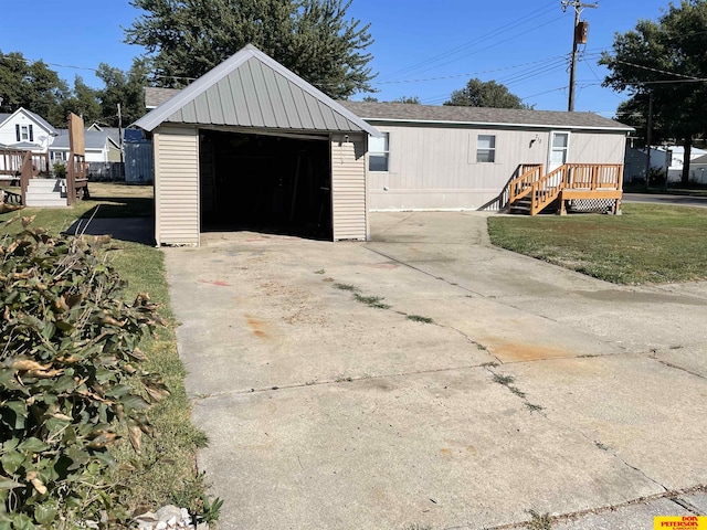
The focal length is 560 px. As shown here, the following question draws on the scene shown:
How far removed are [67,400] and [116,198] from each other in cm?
2192

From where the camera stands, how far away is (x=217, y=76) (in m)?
11.1

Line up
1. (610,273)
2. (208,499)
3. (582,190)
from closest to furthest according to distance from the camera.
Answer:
(208,499)
(610,273)
(582,190)

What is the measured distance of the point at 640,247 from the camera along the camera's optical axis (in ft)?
37.6

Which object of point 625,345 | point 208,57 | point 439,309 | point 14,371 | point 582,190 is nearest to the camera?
point 14,371

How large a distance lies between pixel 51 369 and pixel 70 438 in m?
0.22

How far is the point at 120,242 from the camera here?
35.4ft

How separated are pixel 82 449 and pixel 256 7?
97.0ft

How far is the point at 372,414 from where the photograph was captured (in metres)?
3.63

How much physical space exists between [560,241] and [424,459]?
10098 millimetres

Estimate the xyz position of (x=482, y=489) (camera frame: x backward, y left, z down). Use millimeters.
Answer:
(-2814, -650, 1136)

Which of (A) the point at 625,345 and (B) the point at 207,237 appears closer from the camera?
(A) the point at 625,345

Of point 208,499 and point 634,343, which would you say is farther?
point 634,343

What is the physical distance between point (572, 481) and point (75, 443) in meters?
2.39

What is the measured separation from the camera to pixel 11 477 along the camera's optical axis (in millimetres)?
1634

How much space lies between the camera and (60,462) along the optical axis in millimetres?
1733

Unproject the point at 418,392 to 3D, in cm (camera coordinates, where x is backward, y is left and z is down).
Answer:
(-400, -46, 92)

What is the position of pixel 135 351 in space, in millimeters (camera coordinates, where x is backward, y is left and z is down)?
(-2242, 878, 349)

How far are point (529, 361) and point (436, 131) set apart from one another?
50.1 ft

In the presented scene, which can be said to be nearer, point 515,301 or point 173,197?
point 515,301

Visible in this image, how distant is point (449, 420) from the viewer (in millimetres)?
3570

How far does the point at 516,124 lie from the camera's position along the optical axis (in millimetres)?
19594

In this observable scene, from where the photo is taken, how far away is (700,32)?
36.9 metres
